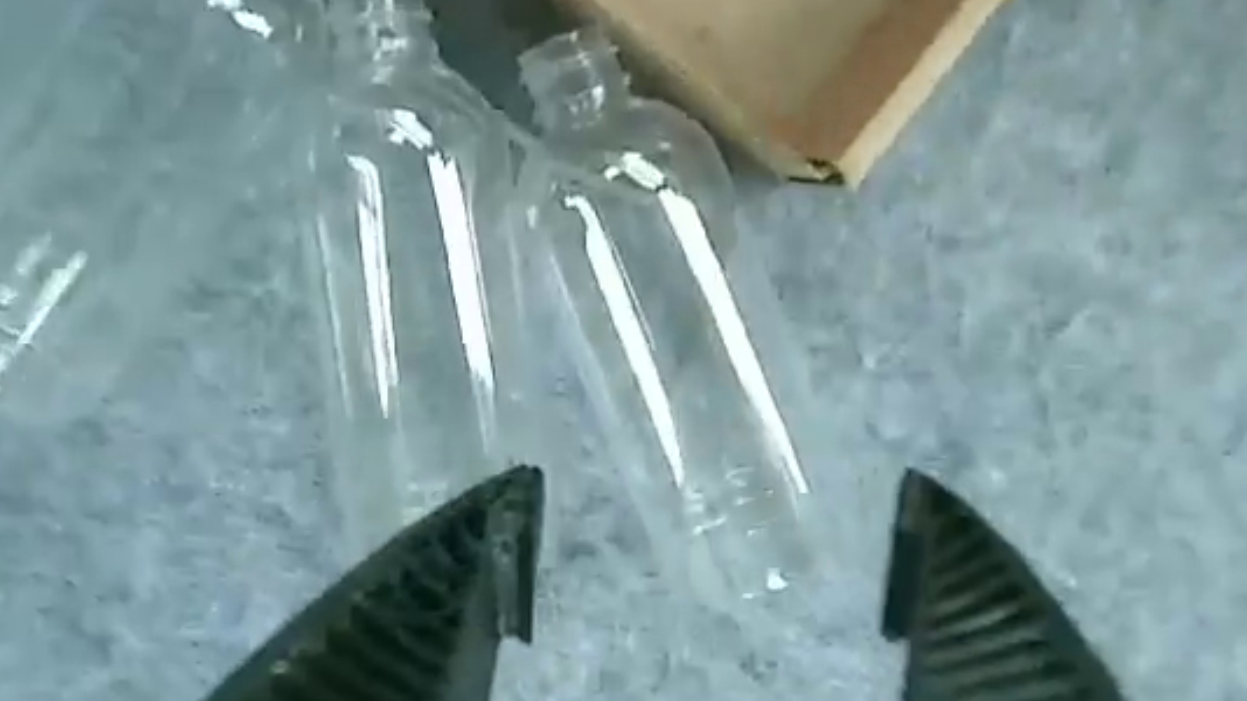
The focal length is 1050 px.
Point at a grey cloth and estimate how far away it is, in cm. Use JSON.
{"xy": [1075, 307], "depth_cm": 23.6}
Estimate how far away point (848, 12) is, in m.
0.22
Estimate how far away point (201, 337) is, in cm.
21.5
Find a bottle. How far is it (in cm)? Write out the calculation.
Location: (412, 230)
Edge pixels: (314, 274), (516, 250)
Span in the image = √((516 - 314)² + (274 - 250)²) = 203 px
True span ≈ 4.2 cm
Depth = focal length × true span / span in the image = 1050 × 4.2 / 203 = 21.7 cm
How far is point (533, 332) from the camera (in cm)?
22.3
